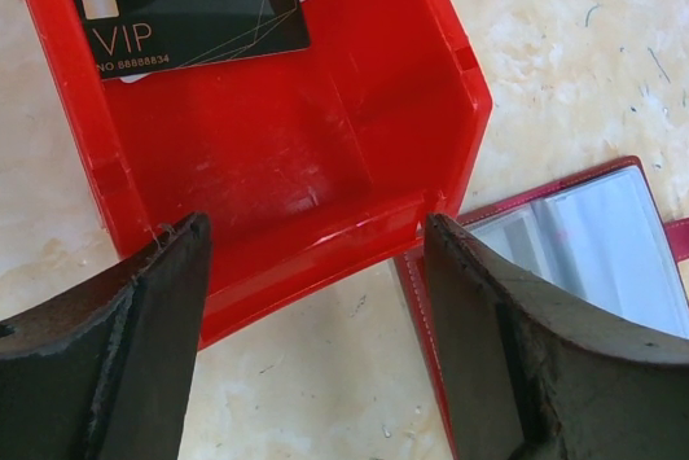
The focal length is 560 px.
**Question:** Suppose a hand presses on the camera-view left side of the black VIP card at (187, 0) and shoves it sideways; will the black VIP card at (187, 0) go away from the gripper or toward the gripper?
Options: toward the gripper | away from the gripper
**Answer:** toward the gripper

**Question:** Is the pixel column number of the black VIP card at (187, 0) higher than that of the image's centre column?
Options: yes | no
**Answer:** no

